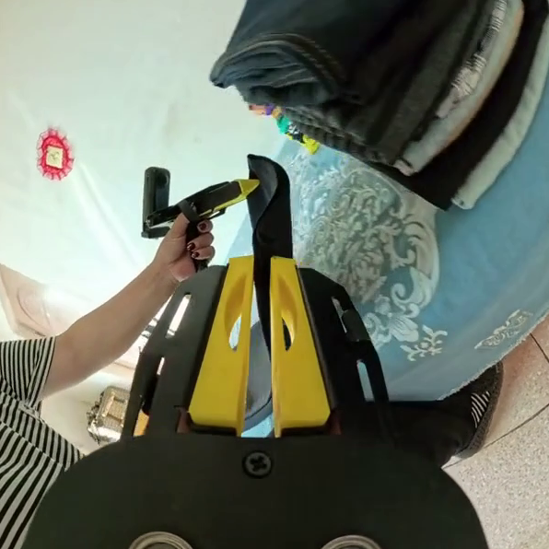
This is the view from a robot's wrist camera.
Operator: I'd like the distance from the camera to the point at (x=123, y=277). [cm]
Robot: 162.7 cm
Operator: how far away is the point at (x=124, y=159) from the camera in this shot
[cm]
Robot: 102.4 cm
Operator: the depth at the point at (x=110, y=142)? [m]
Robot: 0.939 m
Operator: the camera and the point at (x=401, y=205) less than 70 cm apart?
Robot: yep
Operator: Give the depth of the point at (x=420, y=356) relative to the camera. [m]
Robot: 0.364 m
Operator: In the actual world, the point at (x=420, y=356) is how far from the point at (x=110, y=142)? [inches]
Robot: 52.9 in
